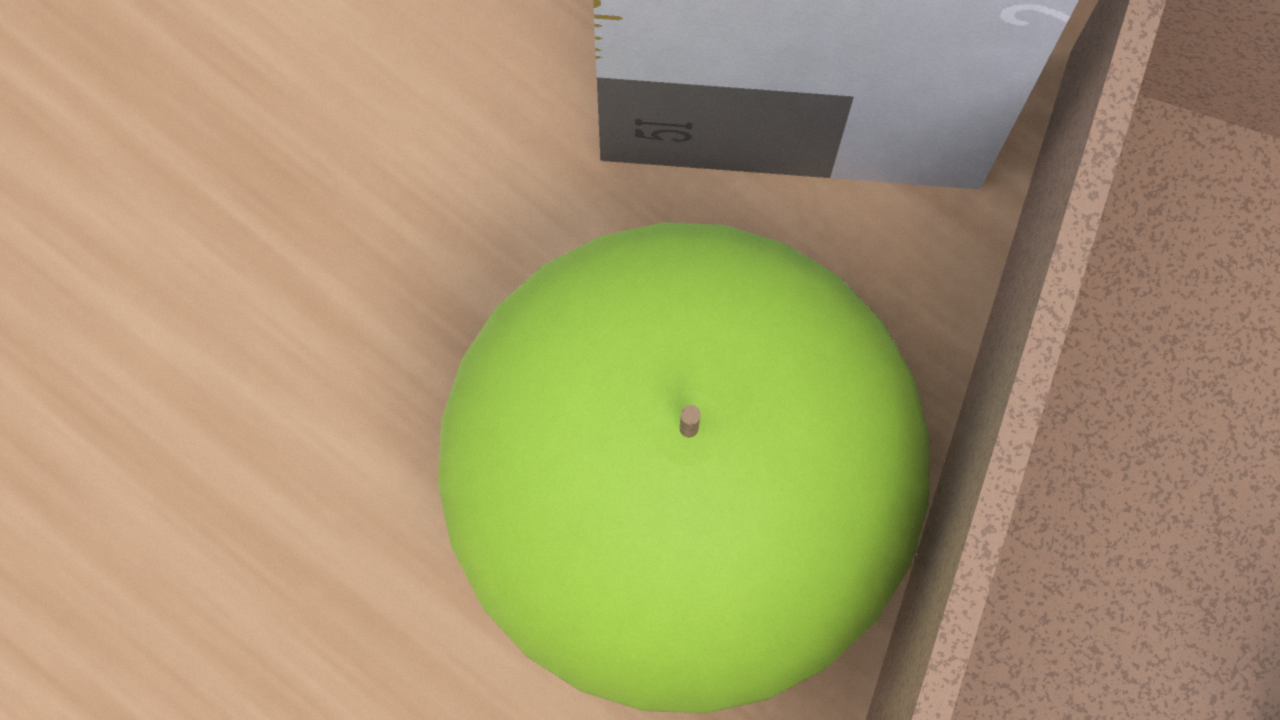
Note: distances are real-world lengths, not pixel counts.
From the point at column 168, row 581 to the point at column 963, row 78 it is 14 centimetres.
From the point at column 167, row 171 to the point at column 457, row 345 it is 5 centimetres.
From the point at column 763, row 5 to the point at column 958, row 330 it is 9 centimetres.
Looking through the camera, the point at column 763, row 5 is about 32 centimetres away.
